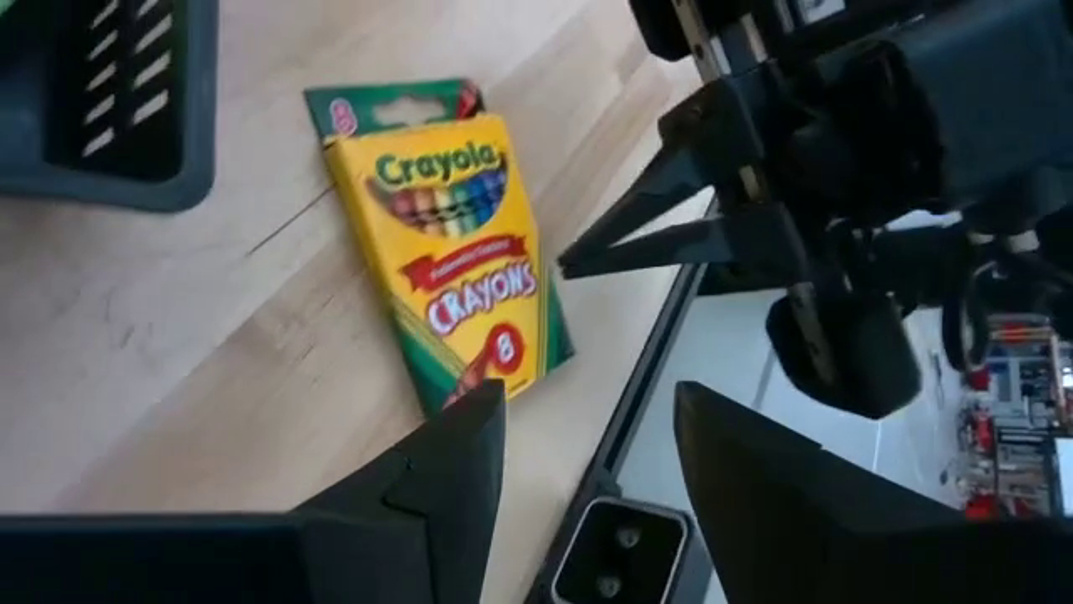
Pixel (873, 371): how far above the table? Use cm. Its height is 10.6 cm.
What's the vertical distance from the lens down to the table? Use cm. It's 15.2 cm up.
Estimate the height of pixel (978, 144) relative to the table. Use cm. Its height is 14.4 cm.
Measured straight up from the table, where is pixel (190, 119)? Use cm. It's 5.4 cm up.
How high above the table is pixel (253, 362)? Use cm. Its height is 0.0 cm.
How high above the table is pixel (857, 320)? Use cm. It's 10.3 cm up.
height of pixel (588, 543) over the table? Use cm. It's 2.0 cm up.
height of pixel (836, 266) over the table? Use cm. Its height is 9.9 cm.
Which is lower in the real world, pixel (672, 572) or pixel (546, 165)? It's pixel (546, 165).
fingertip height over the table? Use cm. I'd estimate 8.3 cm.
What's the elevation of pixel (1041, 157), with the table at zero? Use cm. Its height is 15.5 cm.
